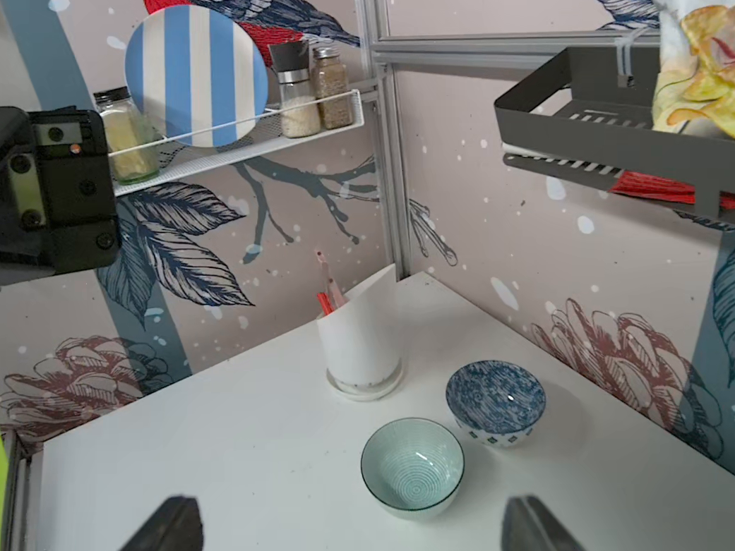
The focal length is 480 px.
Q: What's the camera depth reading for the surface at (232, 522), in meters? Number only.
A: 0.562
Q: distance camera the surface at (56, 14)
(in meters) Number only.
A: 0.595
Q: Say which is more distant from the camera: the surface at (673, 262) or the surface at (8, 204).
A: surface at (673, 262)
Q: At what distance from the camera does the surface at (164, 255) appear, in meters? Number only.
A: 0.777
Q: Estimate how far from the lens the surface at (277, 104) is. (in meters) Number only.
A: 0.731
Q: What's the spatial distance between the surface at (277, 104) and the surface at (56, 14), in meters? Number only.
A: 0.311
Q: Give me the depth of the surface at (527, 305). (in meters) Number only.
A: 0.769
